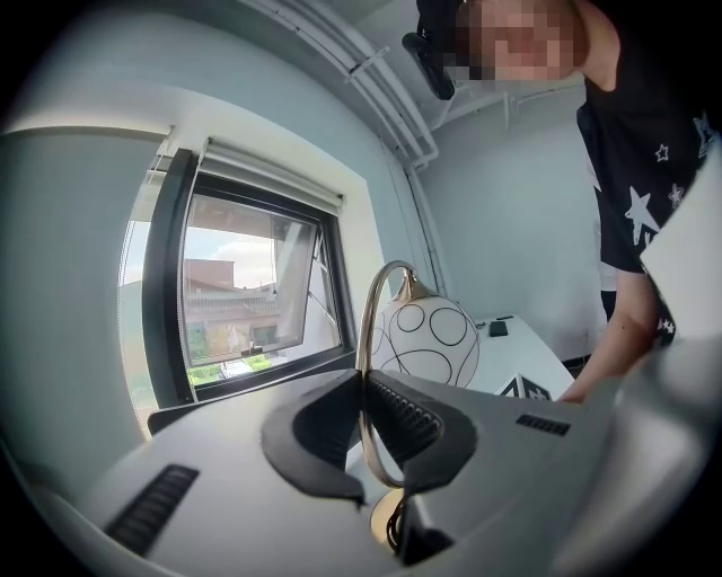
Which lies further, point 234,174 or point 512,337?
point 512,337

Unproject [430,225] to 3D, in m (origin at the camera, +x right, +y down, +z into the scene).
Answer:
(0.755, -0.682, 1.708)

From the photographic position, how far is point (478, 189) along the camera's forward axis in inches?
61.34

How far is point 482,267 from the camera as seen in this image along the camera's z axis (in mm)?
1613

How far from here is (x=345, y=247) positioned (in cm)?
89.6

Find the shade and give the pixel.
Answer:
(426, 342)

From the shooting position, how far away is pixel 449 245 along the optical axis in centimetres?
180.7

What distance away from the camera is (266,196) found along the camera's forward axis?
0.632m

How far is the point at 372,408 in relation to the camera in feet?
0.305

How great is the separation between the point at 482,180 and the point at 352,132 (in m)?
1.602

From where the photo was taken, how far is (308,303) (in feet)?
3.360

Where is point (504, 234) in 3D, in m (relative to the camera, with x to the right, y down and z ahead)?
(1.537, -0.575, 1.453)

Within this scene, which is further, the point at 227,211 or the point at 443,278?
the point at 443,278

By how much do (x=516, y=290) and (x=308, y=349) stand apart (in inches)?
79.94

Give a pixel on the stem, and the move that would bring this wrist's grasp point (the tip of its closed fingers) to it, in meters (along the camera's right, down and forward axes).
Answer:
[363, 389], offset (-0.006, 0.009, -0.013)

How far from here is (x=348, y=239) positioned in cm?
88.6

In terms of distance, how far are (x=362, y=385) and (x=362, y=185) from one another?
93.9cm

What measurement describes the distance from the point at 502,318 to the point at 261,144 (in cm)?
220.4

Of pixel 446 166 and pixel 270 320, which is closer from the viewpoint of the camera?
pixel 270 320
